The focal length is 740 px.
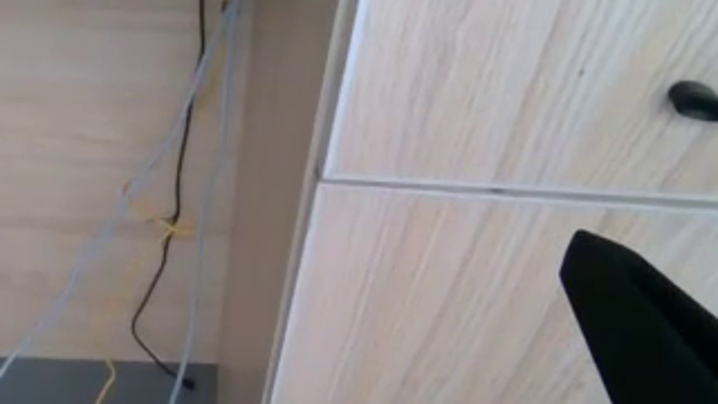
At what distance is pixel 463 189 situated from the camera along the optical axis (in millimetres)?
404

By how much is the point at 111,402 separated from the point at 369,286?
82.0 centimetres

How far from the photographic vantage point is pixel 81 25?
0.835 m

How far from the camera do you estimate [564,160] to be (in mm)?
398

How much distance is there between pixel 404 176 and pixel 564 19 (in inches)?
3.88

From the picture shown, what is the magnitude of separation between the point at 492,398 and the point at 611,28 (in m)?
0.269

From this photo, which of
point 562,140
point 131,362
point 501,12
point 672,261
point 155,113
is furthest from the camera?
point 131,362

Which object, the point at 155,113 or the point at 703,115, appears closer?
the point at 703,115

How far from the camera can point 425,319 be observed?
467mm

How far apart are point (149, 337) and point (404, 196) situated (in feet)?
2.820

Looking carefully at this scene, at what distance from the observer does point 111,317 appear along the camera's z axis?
112.4cm

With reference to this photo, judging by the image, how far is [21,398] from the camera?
3.618ft

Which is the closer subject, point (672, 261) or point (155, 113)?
point (672, 261)

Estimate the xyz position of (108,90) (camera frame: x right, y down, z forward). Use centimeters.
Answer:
(-29.1, -12.9, 88.6)

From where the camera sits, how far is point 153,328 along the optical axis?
114.7 centimetres

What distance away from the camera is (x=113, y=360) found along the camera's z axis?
1.180 metres

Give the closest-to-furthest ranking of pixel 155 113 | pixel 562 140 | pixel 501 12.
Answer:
pixel 501 12 < pixel 562 140 < pixel 155 113

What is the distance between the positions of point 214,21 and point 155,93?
0.119 m

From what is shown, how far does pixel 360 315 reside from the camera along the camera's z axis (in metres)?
0.461

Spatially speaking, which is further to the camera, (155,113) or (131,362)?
(131,362)

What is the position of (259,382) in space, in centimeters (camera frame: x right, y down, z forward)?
(-7.2, 13.2, 54.5)

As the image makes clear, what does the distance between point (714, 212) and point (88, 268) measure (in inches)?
33.31

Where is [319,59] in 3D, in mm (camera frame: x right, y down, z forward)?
(-19, -65, 371)
